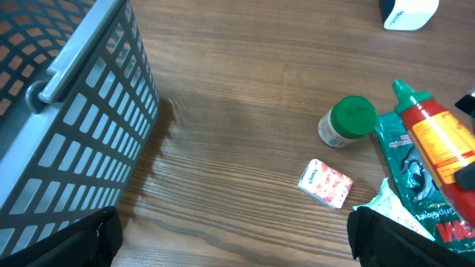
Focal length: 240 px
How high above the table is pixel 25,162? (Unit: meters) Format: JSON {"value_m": 0.269}
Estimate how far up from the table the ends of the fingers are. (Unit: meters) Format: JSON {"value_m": 0.322}
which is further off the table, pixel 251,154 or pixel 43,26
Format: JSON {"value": "pixel 43,26"}
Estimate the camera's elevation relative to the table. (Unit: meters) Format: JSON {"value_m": 0.423}
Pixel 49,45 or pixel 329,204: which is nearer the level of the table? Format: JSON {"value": "pixel 329,204"}
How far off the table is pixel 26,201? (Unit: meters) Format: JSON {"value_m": 0.235}
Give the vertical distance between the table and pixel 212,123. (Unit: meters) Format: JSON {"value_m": 0.000}
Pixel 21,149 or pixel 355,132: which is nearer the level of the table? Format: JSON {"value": "pixel 355,132"}
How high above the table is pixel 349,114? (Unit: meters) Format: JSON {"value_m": 0.082}
